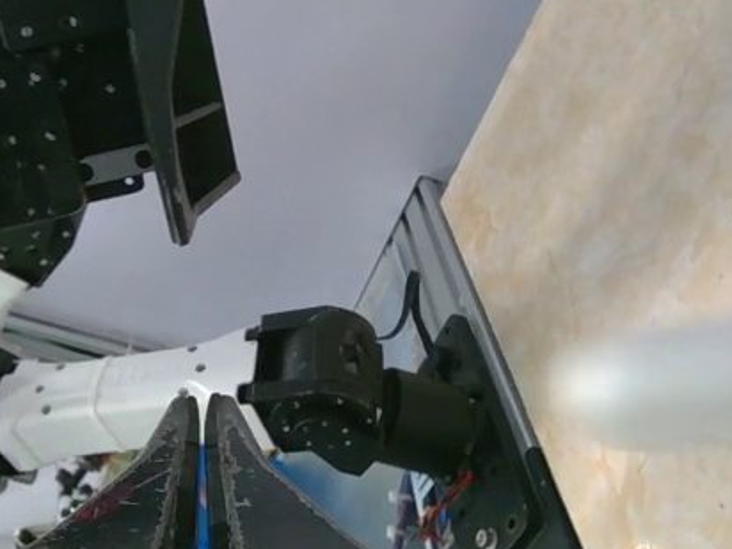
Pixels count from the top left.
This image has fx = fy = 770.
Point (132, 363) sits 0.482m from the camera.
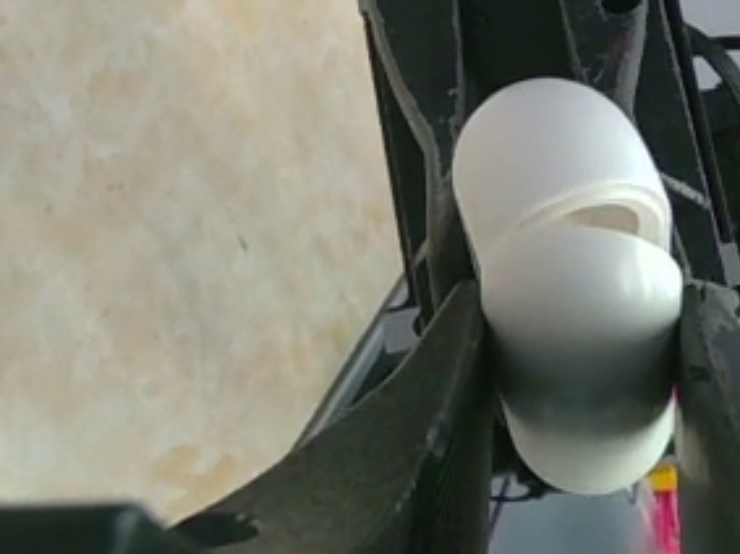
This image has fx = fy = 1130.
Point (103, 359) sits 0.430m from the camera.
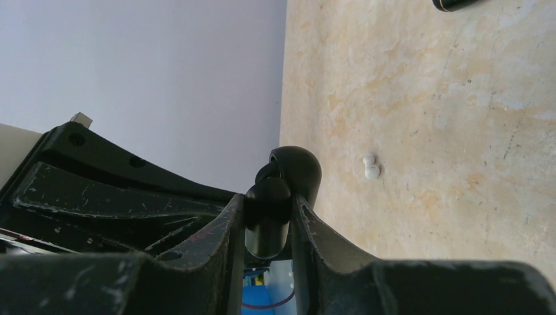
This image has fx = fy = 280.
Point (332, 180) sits 0.443m from the camera.
